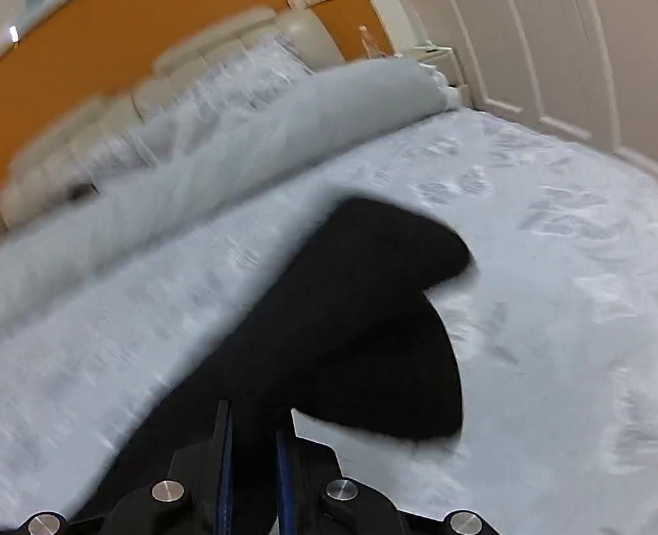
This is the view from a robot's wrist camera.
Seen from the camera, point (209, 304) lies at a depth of 23in.
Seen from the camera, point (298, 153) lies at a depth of 34in.
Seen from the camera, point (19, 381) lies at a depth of 25in.
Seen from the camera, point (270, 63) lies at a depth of 55in.
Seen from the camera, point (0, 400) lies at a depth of 24in.
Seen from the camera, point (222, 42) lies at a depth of 64in.
